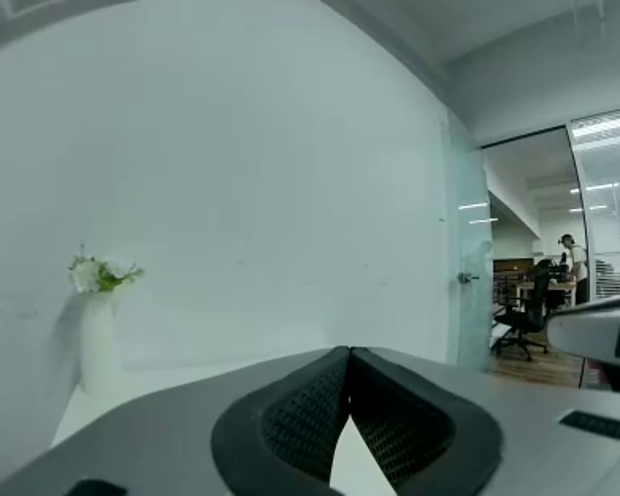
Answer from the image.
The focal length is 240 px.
How big is the depth gap between point x=470, y=167 and point x=311, y=156 (meters)?
=> 0.91
How big is the depth gap between point x=512, y=362 and point x=362, y=97 (meters)?
=> 0.74
How big is the depth gap between point x=451, y=116 and point x=451, y=273 (meters)?
=> 0.26
Give the depth of point x=178, y=267 relative to the camera. I need it in meters.
=> 0.68
